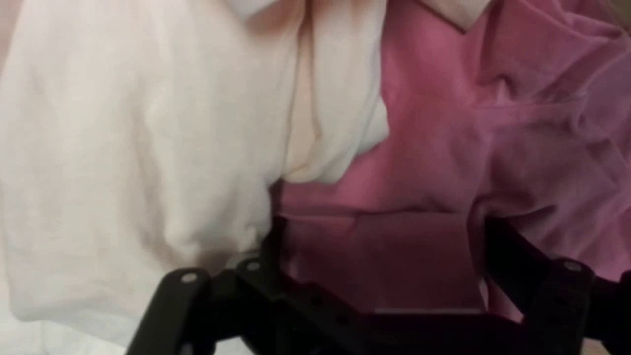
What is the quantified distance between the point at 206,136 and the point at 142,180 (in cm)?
2.6

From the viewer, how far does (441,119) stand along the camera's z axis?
12.0 cm

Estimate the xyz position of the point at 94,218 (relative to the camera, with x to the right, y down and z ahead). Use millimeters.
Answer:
(-72, 13, 116)

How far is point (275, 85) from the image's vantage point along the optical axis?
10.3cm

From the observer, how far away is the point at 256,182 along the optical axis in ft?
0.368

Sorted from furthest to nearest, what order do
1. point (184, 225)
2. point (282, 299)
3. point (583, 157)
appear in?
point (583, 157)
point (184, 225)
point (282, 299)

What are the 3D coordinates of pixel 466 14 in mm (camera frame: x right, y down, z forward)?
(46, -51, 111)

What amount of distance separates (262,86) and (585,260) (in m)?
0.147

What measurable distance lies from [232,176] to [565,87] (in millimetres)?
113

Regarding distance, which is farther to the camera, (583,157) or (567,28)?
(583,157)

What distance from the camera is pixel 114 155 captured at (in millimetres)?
112

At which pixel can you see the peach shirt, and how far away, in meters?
(123, 124), 0.111 meters

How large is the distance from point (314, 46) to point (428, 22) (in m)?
0.042

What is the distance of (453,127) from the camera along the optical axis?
0.120 meters

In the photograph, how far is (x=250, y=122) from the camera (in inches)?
4.17

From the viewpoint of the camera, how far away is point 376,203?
0.415 feet

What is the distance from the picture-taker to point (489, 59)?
0.117 m
